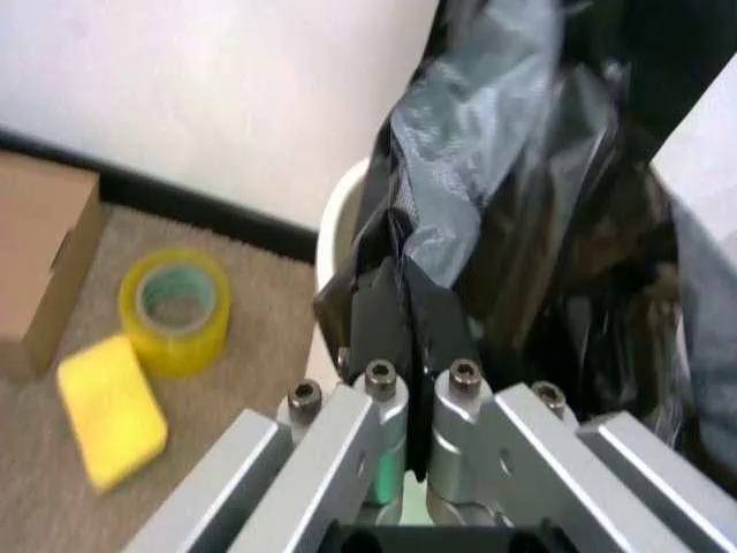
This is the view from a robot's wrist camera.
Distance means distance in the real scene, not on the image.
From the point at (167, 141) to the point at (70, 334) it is 209 millimeters.
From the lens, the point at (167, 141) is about 488 millimeters away.
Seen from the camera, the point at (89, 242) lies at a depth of 465 millimeters.
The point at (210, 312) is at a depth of 452 millimeters.
